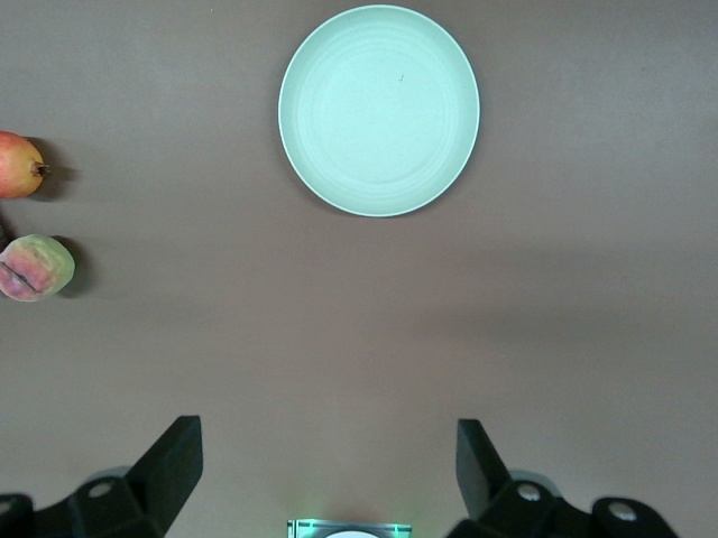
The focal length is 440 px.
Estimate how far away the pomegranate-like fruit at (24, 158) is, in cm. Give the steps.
Real span ~ 6.3 cm
Edges: (24, 139), (24, 195)
Span in pixels = 195 - 139 = 56 px
Depth = focal length * real span / span in pixels = 440 * 6.3 / 56 = 49.5 cm
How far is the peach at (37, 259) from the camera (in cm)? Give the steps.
Real span ~ 7.7 cm
Edges: (37, 235), (37, 299)
Span in pixels = 299 - 235 = 64 px
Depth = focal length * real span / span in pixels = 440 * 7.7 / 64 = 52.9 cm
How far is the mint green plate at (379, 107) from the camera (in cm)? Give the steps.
Real span ~ 22.7 cm
Edges: (288, 65), (469, 155)
Span in pixels = sqrt((469 - 288)**2 + (155 - 65)**2) = 202 px
Depth = focal length * real span / span in pixels = 440 * 22.7 / 202 = 49.4 cm
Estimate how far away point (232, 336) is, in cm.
59.4
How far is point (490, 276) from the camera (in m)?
0.564
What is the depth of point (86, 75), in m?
0.501
